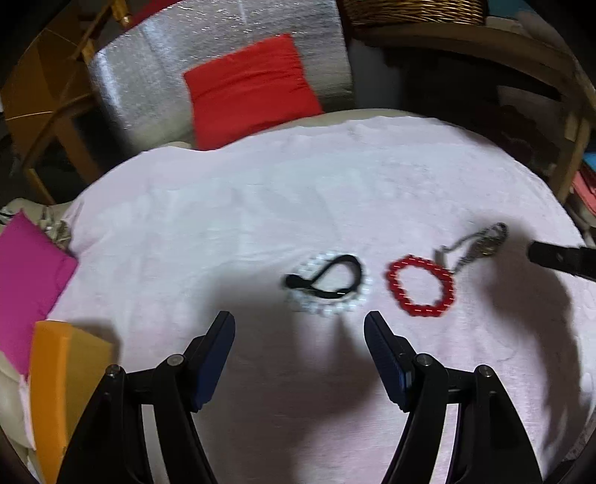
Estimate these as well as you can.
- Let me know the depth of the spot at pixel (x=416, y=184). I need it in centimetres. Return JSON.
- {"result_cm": 24.2}
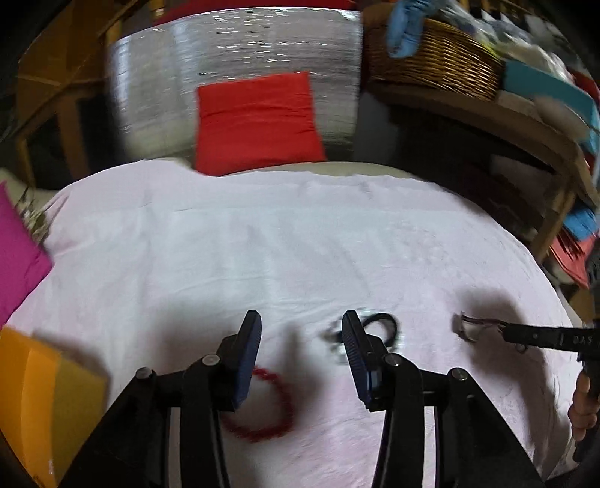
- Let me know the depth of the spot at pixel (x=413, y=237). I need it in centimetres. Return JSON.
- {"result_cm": 30.2}
